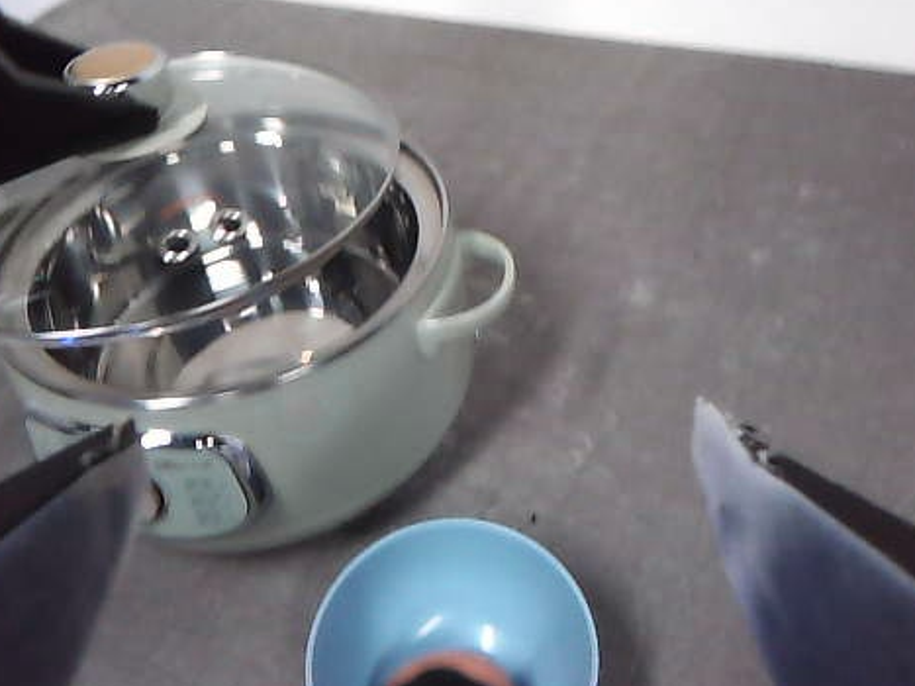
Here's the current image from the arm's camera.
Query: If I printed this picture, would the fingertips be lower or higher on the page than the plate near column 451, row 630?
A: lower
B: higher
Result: B
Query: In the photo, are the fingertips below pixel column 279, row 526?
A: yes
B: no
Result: B
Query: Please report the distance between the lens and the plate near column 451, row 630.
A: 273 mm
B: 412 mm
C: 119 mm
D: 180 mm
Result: B
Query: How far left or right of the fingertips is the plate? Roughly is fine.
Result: Right: 12 mm.
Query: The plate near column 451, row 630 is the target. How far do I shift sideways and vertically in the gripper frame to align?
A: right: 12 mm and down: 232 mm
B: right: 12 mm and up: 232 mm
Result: A
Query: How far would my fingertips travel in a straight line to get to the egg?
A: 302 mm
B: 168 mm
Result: A
